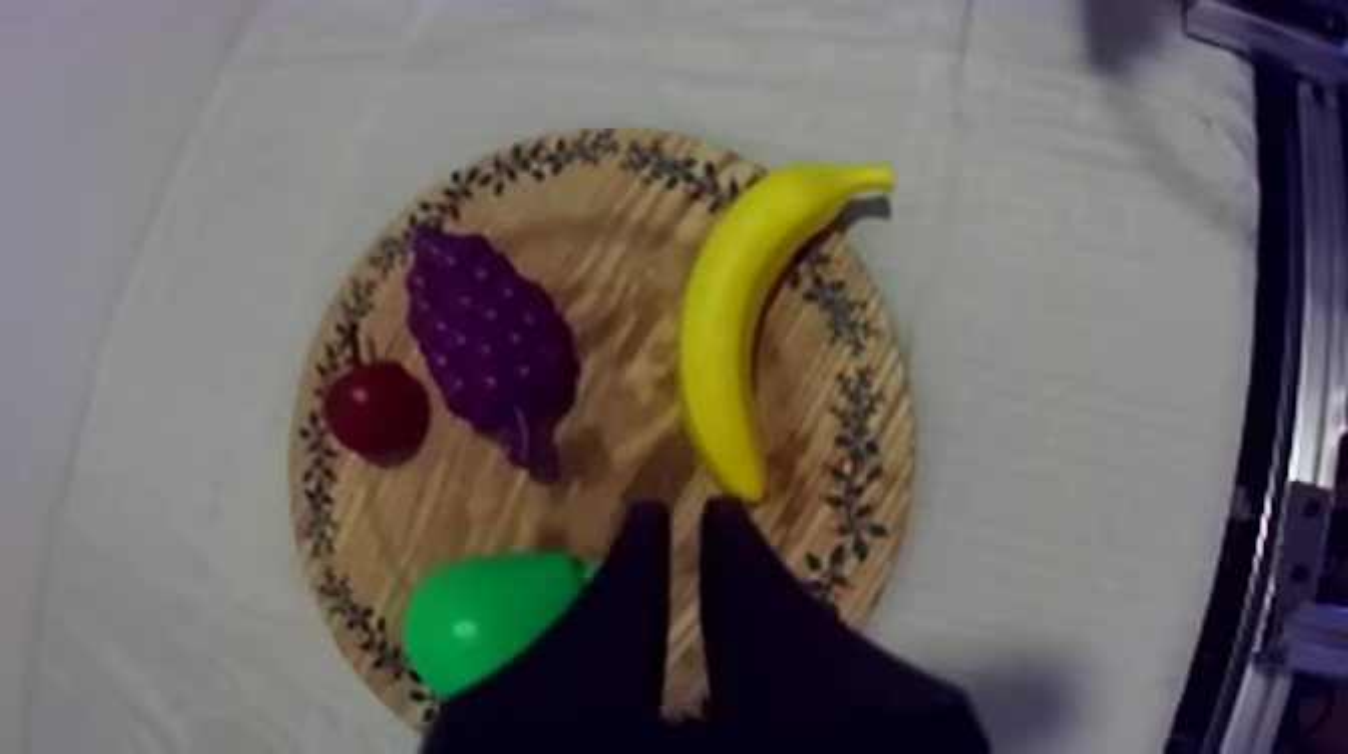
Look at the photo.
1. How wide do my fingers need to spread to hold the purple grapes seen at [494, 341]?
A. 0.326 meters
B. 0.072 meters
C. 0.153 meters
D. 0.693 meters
B. 0.072 meters
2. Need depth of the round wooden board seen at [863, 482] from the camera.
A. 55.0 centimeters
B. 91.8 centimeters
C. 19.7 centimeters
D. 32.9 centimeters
D. 32.9 centimeters
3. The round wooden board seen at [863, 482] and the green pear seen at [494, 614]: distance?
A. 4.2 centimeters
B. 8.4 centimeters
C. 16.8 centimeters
C. 16.8 centimeters
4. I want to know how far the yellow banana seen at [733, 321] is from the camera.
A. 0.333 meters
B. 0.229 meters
A. 0.333 meters
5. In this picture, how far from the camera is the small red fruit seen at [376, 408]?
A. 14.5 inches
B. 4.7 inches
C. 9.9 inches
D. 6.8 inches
A. 14.5 inches
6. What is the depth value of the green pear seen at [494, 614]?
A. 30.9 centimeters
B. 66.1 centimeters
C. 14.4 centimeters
A. 30.9 centimeters
